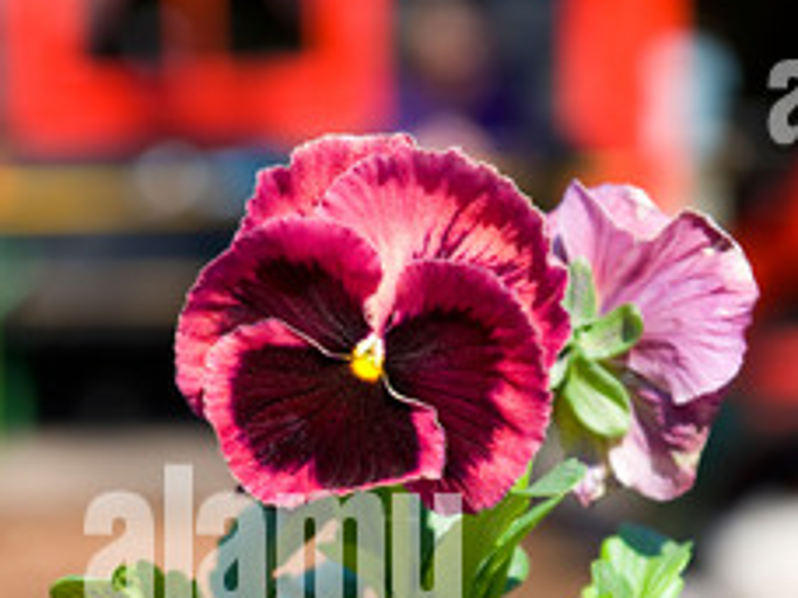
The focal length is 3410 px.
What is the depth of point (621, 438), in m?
0.614
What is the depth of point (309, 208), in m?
0.587
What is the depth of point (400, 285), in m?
0.574
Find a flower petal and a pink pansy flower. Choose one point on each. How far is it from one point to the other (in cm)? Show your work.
Flower petal: at (453, 229), depth ≈ 57.7 cm
Pink pansy flower: at (376, 326), depth ≈ 57.6 cm
Gap in the image plane ≈ 2.1 cm
Depth gap = 57.7 - 57.6 = 0.1 cm
Straight-line distance = √(gap in the image plane² + depth gap²) = √(2.1² + 0.1²) = 2.1 cm
